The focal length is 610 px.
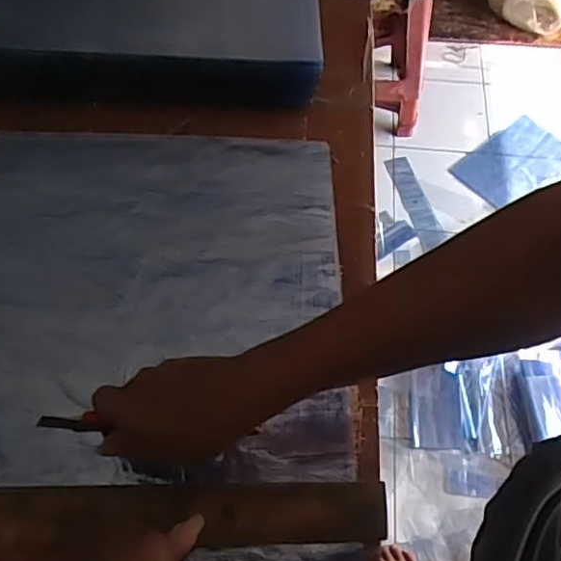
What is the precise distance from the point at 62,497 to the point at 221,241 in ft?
0.915

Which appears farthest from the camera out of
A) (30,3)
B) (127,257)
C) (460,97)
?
(460,97)

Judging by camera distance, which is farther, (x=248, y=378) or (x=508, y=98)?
(x=508, y=98)

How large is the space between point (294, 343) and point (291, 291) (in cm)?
18.6

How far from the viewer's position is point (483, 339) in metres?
0.394

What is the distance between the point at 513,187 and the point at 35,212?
157.1 cm

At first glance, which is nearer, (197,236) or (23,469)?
(23,469)

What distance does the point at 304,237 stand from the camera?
0.642m

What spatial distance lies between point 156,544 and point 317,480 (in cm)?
18.0

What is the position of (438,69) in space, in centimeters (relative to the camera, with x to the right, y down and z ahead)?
(53.7, -71.6, 207.6)

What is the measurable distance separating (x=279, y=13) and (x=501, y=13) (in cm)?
175.6

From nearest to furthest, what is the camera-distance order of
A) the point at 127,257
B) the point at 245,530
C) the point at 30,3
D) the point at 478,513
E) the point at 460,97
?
the point at 245,530
the point at 127,257
the point at 30,3
the point at 478,513
the point at 460,97

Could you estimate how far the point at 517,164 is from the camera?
1.896m

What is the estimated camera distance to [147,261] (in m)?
0.611

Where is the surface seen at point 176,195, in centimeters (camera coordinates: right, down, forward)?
(-10.9, -8.9, 64.6)

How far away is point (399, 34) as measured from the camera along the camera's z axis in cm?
199.3

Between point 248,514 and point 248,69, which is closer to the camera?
point 248,514

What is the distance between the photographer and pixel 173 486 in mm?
503

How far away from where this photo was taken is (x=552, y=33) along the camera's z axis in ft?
7.026

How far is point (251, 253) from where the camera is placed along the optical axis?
0.625 metres

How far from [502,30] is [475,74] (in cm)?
26.5

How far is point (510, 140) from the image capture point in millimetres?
1926

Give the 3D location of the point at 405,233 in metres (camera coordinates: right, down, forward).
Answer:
(0.361, -0.135, 1.752)
